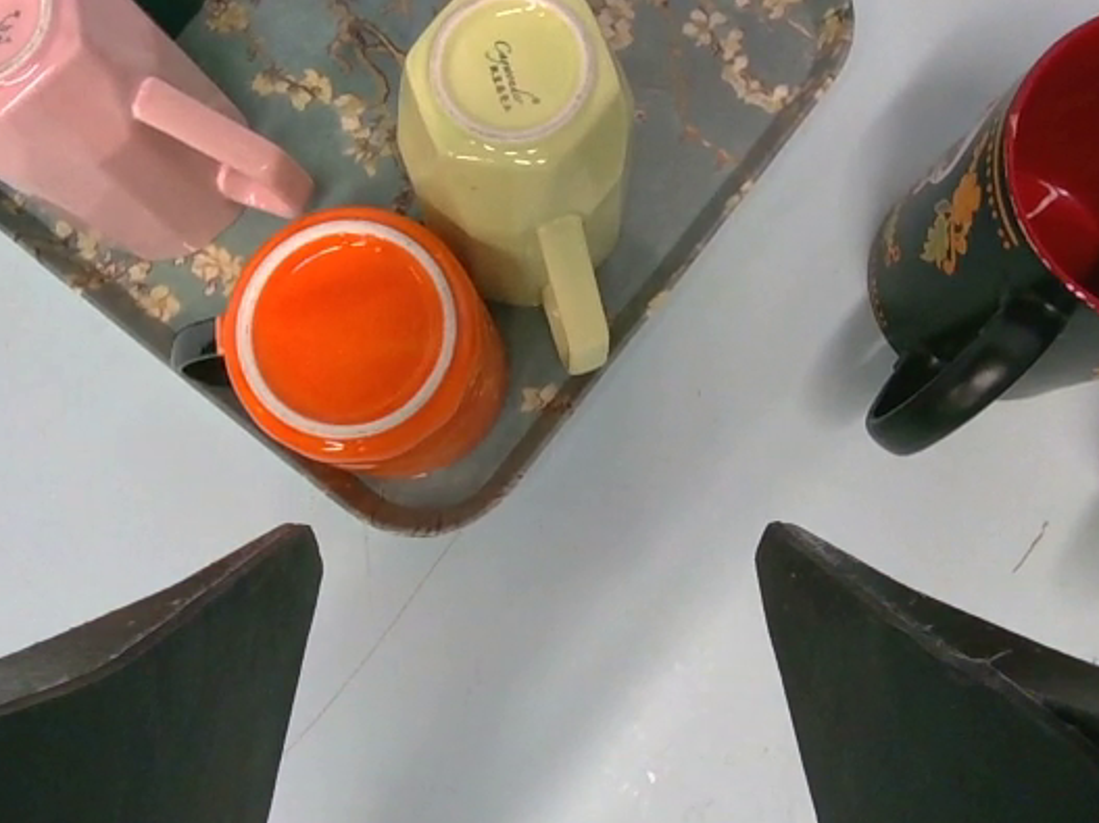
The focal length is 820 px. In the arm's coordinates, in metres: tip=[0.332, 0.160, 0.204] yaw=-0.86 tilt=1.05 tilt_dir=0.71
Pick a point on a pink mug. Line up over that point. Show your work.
Pink mug: pixel (26, 55)
Spot straight below the gripper: (547, 562)
Gap right in the picture ≈ -0.152 m
Gap up in the picture ≈ 0.147 m
Picture right, in the arm's axes = (cos(yaw), sin(yaw)) = (cos(-0.86), sin(-0.86)) = (0.652, -0.758)
Picture up, in the arm's axes = (-sin(yaw), cos(yaw)) = (0.758, 0.652)
Move = gap right × picture right + gap up × picture up = -0.152 × (0.652, -0.758) + 0.147 × (0.758, 0.652) = (0.012, 0.211) m
Target = tip + move = (0.332, 0.160) + (0.012, 0.211) = (0.344, 0.371) m
Distance to move = √(0.012² + 0.211²) = 0.211 m
Lined up to begin with (within 0.02 m)? 0.211 ≥ 0.02, so no
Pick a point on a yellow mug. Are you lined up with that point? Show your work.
Yellow mug: pixel (518, 109)
Spot straight below the gripper: (547, 562)
Gap right in the picture ≈ -0.006 m
Gap up in the picture ≈ 0.126 m
Picture right, in the arm's axes = (cos(yaw), sin(yaw)) = (cos(-0.86), sin(-0.86)) = (0.652, -0.758)
Picture up, in the arm's axes = (-sin(yaw), cos(yaw)) = (0.758, 0.652)
Move = gap right × picture right + gap up × picture up = -0.006 × (0.652, -0.758) + 0.126 × (0.758, 0.652) = (0.092, 0.087) m
Target = tip + move = (0.332, 0.160) + (0.092, 0.087) = (0.424, 0.247) m
Distance to move = √(0.092² + 0.087²) = 0.127 m
Lined up (within 0.02 m)? 0.127 ≥ 0.02, so no
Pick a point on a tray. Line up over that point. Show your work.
Tray: pixel (730, 34)
Spot straight below the gripper: (547, 562)
Gap right in the picture ≈ 0.082 m
Gap up in the picture ≈ 0.227 m
Picture right, in the arm's axes = (cos(yaw), sin(yaw)) = (cos(-0.86), sin(-0.86)) = (0.652, -0.758)
Picture up, in the arm's axes = (-sin(yaw), cos(yaw)) = (0.758, 0.652)
Move = gap right × picture right + gap up × picture up = 0.082 × (0.652, -0.758) + 0.227 × (0.758, 0.652) = (0.226, 0.086) m
Target = tip + move = (0.332, 0.160) + (0.226, 0.086) = (0.558, 0.246) m
Distance to move = √(0.226² + 0.086²) = 0.242 m
Lined up to begin with (within 0.02 m)? 0.242 ≥ 0.02, so no
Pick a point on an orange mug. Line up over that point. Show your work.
Orange mug: pixel (355, 342)
Spot straight below the gripper: (547, 562)
Gap right in the picture ≈ -0.059 m
Gap up in the picture ≈ 0.067 m
Picture right, in the arm's axes = (cos(yaw), sin(yaw)) = (cos(-0.86), sin(-0.86)) = (0.652, -0.758)
Picture up, in the arm's axes = (-sin(yaw), cos(yaw)) = (0.758, 0.652)
Move = gap right × picture right + gap up × picture up = -0.059 × (0.652, -0.758) + 0.067 × (0.758, 0.652) = (0.012, 0.088) m
Target = tip + move = (0.332, 0.160) + (0.012, 0.088) = (0.344, 0.248) m
Distance to move = √(0.012² + 0.088²) = 0.089 m
Lined up to begin with (within 0.02 m)? 0.089 ≥ 0.02, so no
